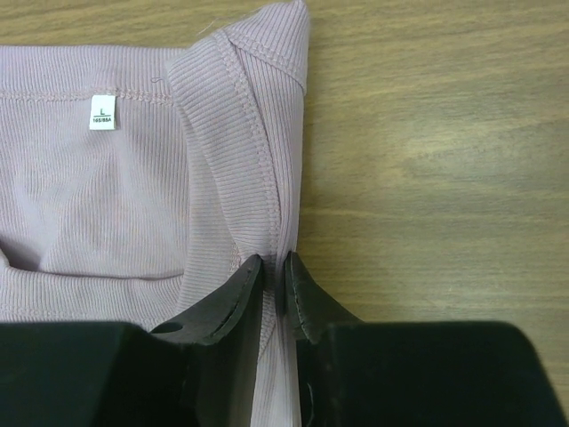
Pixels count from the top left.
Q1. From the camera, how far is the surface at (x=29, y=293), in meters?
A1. 0.169 m

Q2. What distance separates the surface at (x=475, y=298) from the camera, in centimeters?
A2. 14.4 cm

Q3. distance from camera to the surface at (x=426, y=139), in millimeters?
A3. 137 mm

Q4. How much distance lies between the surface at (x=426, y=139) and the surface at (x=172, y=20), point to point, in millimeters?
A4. 115 mm

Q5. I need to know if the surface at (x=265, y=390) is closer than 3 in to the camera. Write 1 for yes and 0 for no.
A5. 0

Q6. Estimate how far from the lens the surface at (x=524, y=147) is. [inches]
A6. 5.2 in

